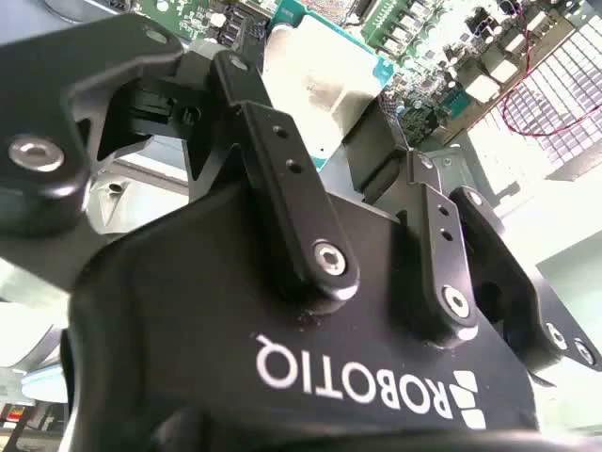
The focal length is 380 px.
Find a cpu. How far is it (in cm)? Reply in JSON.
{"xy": [320, 79], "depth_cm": 15.5}
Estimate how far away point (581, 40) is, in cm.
25.2
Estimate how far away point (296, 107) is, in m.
0.157
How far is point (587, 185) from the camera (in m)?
0.214
